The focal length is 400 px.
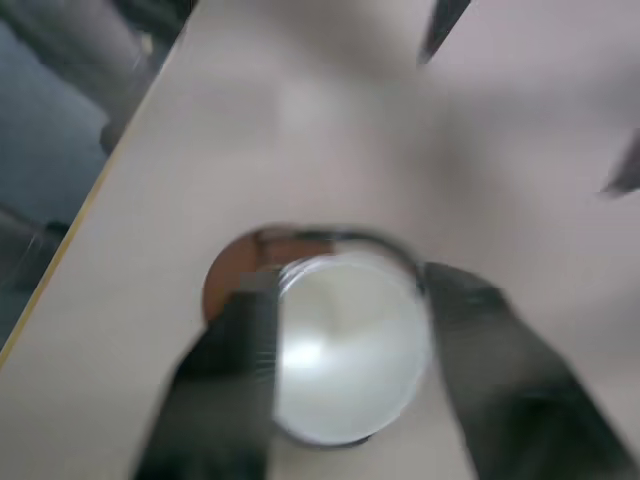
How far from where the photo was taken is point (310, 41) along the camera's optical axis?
0.296 meters

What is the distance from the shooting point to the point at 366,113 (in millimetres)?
305

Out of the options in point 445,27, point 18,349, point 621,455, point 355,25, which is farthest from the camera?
point 355,25

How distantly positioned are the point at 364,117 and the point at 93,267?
21.8 cm

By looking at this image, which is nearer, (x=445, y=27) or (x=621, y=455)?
(x=621, y=455)

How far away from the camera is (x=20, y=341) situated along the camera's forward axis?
0.234 m

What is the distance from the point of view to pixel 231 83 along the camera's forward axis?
0.278 metres

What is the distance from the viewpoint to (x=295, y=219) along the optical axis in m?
0.281

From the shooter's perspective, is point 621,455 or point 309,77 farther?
point 309,77

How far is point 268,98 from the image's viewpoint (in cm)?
28.4

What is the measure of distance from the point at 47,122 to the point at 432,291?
41.10 inches

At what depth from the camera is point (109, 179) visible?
0.251 metres

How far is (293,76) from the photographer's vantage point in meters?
0.291

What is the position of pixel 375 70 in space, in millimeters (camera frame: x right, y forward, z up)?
(48, 309, 133)

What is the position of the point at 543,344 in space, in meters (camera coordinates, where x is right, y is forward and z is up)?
(0.040, 0.068, -0.018)

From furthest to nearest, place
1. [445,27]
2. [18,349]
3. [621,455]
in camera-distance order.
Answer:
[18,349], [445,27], [621,455]

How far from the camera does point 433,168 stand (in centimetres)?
31.7

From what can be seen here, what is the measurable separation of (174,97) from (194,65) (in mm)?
27

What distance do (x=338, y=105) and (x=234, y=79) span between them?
0.258 feet

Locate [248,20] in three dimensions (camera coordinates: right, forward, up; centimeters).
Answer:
(-4.8, 28.3, 15.9)

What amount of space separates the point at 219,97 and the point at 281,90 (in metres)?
0.045

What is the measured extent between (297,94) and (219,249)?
0.418 feet

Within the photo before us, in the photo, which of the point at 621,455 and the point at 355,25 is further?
the point at 355,25
